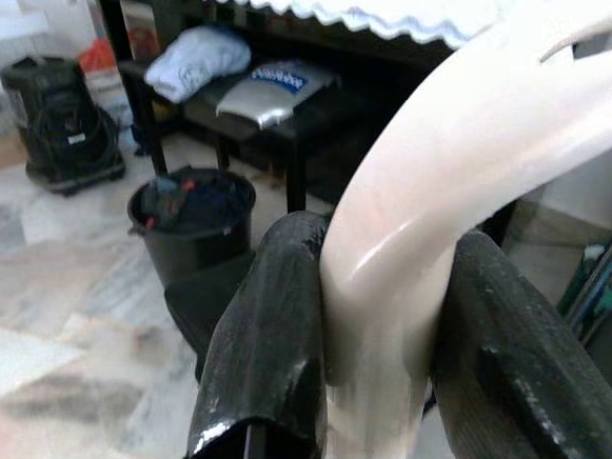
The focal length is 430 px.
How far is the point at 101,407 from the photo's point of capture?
864 mm

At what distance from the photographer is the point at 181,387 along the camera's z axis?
35.26 inches

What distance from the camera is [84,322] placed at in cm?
102.3

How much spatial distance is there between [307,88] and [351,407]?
856mm

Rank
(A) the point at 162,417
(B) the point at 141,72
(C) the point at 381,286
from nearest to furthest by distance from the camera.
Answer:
1. (C) the point at 381,286
2. (A) the point at 162,417
3. (B) the point at 141,72

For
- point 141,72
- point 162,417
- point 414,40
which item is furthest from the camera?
point 141,72

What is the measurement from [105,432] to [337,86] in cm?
85.0

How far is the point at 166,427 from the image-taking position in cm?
83.4

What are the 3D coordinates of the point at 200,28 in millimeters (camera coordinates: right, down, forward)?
(-259, -496, 1043)

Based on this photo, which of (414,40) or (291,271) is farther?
(414,40)

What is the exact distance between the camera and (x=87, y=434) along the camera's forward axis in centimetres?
82.7

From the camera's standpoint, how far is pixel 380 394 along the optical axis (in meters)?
0.077

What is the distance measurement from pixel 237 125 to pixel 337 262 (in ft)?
2.792

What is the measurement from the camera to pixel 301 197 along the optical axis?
94.2 cm

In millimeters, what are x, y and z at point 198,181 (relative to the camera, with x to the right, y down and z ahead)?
(-251, -113, 996)

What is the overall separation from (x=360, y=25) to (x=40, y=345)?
0.967m

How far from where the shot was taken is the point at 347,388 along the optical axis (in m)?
0.078

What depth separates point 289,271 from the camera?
6.9 cm

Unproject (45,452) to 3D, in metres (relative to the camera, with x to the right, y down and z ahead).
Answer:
(-0.494, 0.423, 0.804)

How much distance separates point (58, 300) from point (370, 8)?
0.993 metres

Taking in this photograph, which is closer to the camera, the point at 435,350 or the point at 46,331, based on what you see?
the point at 435,350

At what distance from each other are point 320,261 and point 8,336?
118.5 cm

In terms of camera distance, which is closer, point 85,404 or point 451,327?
point 451,327
